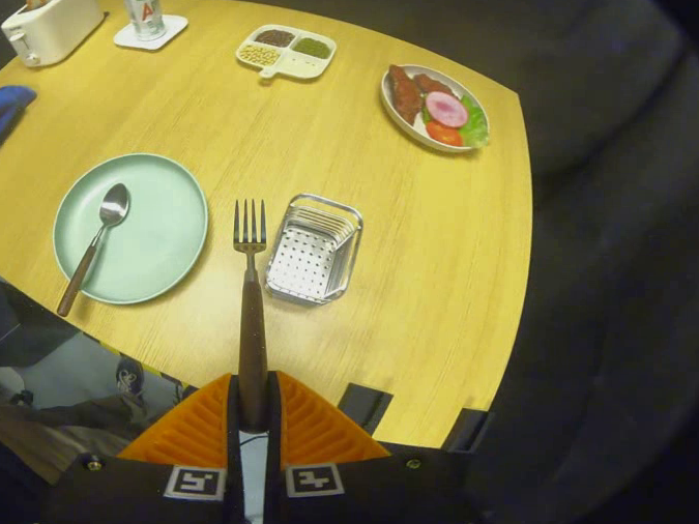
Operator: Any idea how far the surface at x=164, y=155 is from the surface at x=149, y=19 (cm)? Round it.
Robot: 35
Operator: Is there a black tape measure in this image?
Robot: No
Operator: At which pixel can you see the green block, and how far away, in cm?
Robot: Green block not found
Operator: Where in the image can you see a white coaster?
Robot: x=150, y=32
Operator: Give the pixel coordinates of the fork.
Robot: x=251, y=293
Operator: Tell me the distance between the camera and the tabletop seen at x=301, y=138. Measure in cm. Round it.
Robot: 45
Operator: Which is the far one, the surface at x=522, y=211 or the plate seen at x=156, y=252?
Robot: surface at x=522, y=211
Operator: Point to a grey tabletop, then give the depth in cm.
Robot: No grey tabletop in view
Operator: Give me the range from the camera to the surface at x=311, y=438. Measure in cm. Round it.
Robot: 9
